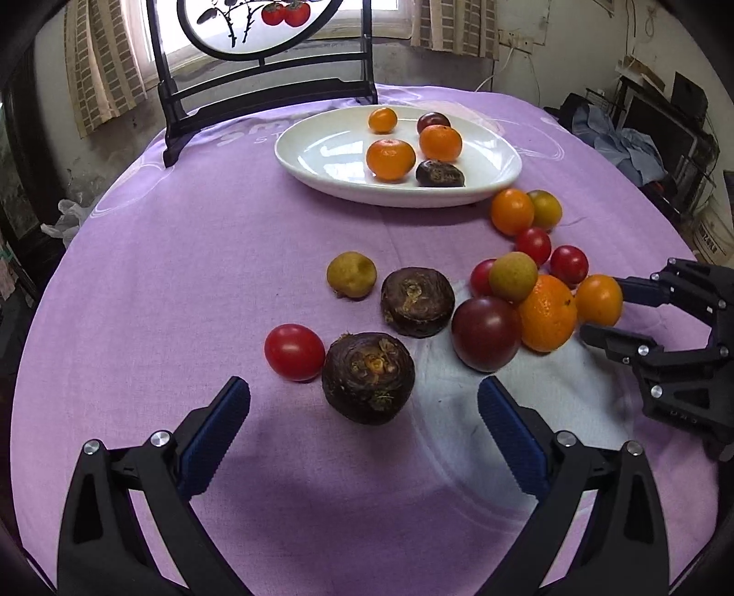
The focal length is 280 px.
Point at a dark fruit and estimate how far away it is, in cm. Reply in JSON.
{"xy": [368, 377], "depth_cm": 11.8}
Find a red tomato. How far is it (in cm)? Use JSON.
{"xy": [294, 350], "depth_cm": 12.7}
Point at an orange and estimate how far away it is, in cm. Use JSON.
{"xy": [546, 311], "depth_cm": 12.5}
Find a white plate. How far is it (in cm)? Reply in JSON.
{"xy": [322, 150], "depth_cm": 28.3}
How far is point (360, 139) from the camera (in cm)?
30.5
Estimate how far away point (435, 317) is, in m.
0.144
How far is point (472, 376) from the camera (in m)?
0.140
